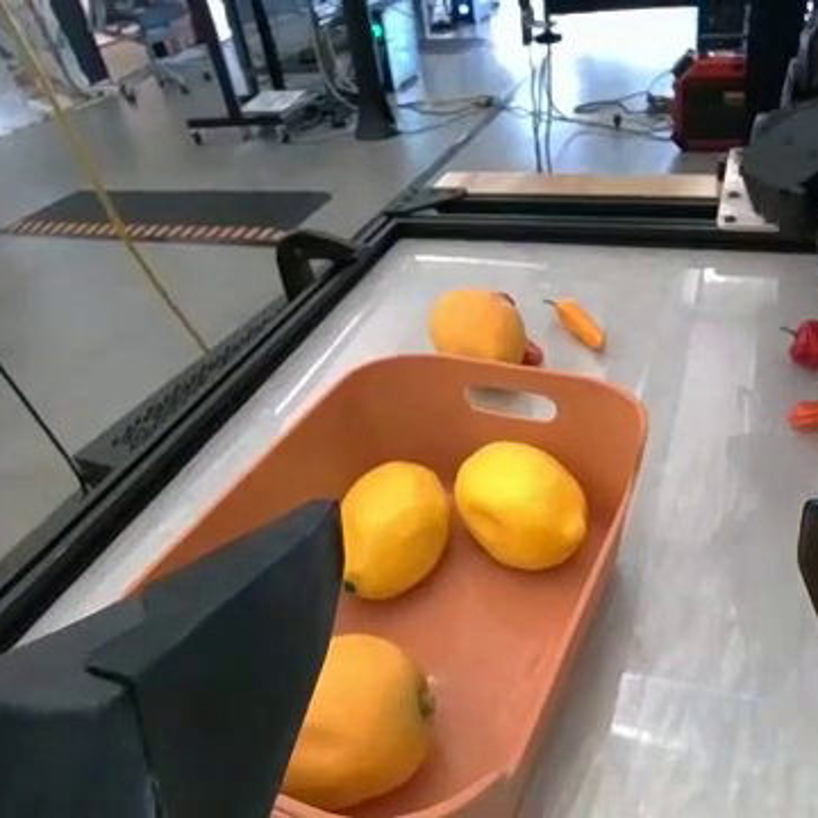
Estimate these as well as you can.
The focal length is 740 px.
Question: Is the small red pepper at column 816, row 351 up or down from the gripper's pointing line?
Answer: down

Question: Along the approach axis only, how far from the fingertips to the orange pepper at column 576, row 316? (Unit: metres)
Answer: 0.402

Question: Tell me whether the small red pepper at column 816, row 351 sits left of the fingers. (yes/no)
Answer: No

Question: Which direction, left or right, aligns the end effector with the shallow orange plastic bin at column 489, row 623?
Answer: left

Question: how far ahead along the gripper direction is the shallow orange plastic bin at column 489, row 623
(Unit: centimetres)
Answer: 17.2

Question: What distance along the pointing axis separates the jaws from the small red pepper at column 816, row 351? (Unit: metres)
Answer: 0.331

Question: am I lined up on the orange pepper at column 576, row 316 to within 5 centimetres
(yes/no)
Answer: No

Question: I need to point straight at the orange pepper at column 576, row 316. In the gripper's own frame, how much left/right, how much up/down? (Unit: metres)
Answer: right by 0.032, then down by 0.054

